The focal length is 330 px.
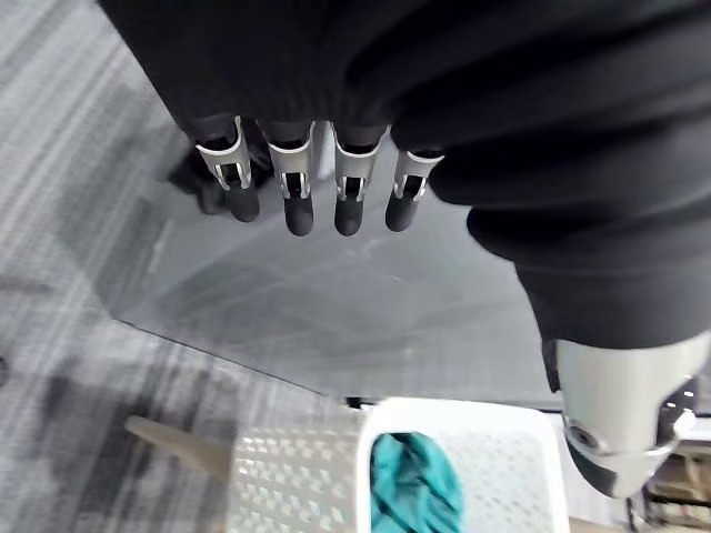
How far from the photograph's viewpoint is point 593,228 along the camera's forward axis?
0.065 meters

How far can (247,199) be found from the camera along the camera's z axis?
0.145m

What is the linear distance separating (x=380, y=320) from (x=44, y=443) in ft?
1.625

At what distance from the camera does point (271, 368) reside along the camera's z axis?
676 millimetres

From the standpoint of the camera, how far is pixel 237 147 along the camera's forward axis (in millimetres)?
109

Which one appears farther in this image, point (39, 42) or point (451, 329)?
point (39, 42)

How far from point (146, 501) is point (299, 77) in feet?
2.258

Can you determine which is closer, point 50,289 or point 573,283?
point 573,283

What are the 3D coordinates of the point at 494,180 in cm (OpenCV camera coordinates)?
(2.5, -1.9, 6.3)

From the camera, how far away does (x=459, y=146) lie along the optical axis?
2.51 inches

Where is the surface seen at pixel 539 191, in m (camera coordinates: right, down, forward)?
(0.032, -0.016, 0.060)

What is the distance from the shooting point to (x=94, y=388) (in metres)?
0.510

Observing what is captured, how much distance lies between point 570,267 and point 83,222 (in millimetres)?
689

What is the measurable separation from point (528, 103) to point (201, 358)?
2.283 feet

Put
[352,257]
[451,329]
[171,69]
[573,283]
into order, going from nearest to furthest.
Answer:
[171,69]
[573,283]
[352,257]
[451,329]

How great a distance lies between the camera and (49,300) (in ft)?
1.617

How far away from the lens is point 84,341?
1.682 feet
